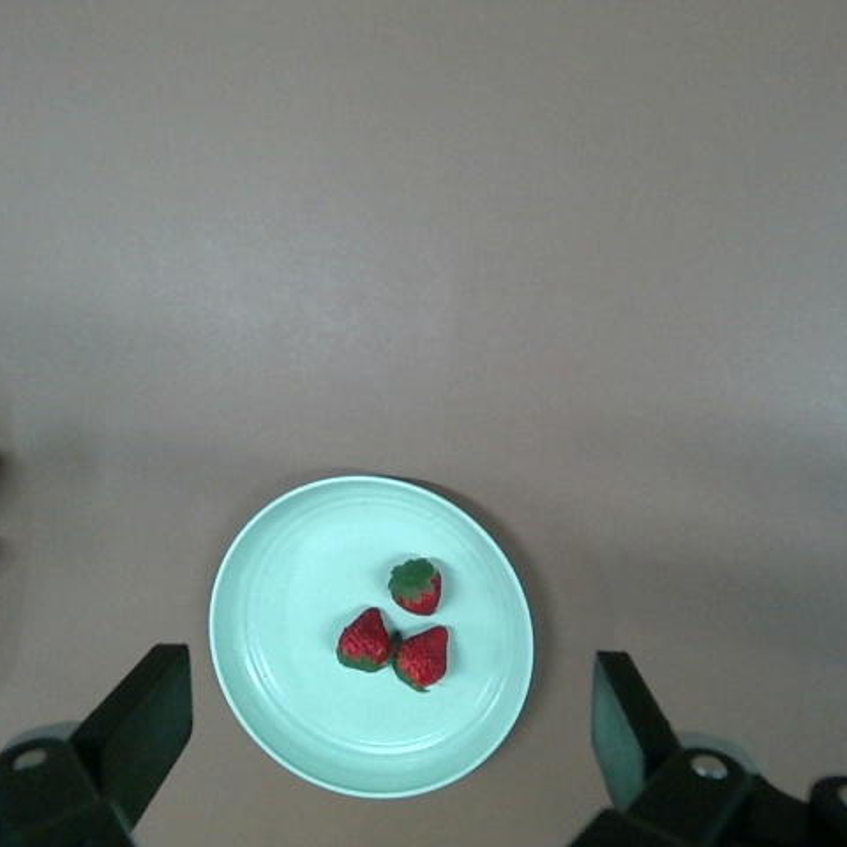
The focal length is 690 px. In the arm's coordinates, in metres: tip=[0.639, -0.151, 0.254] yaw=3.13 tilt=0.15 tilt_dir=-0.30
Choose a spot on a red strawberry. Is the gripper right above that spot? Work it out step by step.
Red strawberry: pixel (417, 581)
Going straight down, the gripper lands at: (474, 521)
Offset right in the image ≈ -0.035 m
Offset up in the image ≈ -0.036 m
Image right, in the arm's axes = (cos(yaw), sin(yaw)) = (cos(3.13), sin(3.13)) = (-1.000, 0.012)
Image up, in the arm's axes = (-sin(yaw), cos(yaw)) = (-0.012, -1.000)
Move = offset right × image right + offset up × image up = -0.035 × (-1.000, 0.012) + (-0.036) × (-0.012, -1.000) = (0.035, 0.036) m
New position = tip + move = (0.639, -0.151) + (0.035, 0.036) = (0.674, -0.115) m
Length of the move = √(0.035² + 0.036²) = 0.050 m
Lined up (within 0.02 m)? 0.050 ≥ 0.02, so no
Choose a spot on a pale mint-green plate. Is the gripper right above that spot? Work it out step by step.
Pale mint-green plate: pixel (311, 563)
Going straight down, the gripper lands at: (474, 521)
Offset right in the image ≈ -0.106 m
Offset up in the image ≈ -0.032 m
Image right, in the arm's axes = (cos(yaw), sin(yaw)) = (cos(3.13), sin(3.13)) = (-1.000, 0.012)
Image up, in the arm's axes = (-sin(yaw), cos(yaw)) = (-0.012, -1.000)
Move = offset right × image right + offset up × image up = -0.106 × (-1.000, 0.012) + (-0.032) × (-0.012, -1.000) = (0.106, 0.031) m
New position = tip + move = (0.639, -0.151) + (0.106, 0.031) = (0.745, -0.120) m
Length of the move = √(0.106² + 0.031²) = 0.110 m
Lined up (within 0.02 m)? 0.110 ≥ 0.02, so no
